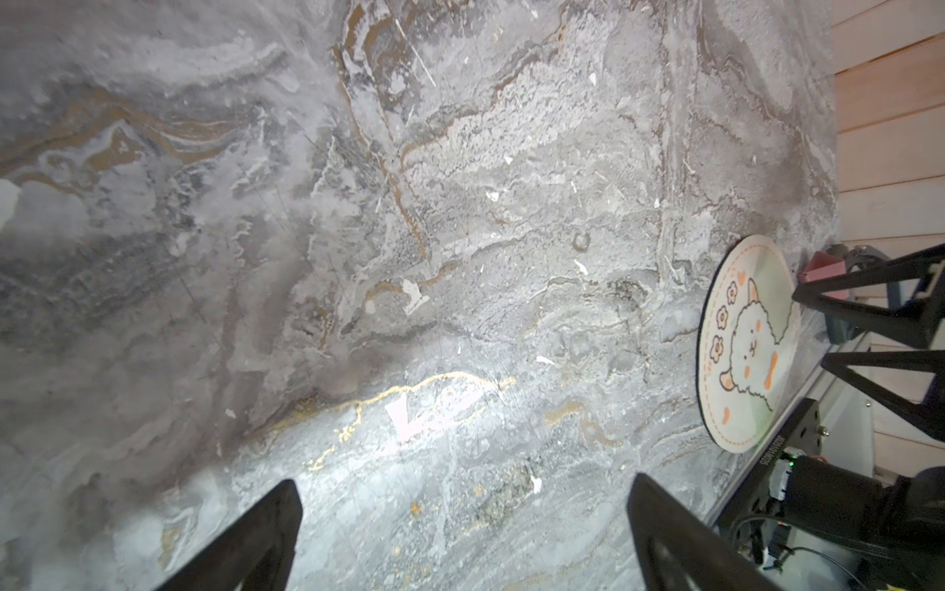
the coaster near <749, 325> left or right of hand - right
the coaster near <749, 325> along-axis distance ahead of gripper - 19cm
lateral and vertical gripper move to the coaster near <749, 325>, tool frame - 25cm to the right, 6cm down
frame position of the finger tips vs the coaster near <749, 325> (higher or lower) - lower
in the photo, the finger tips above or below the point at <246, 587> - above
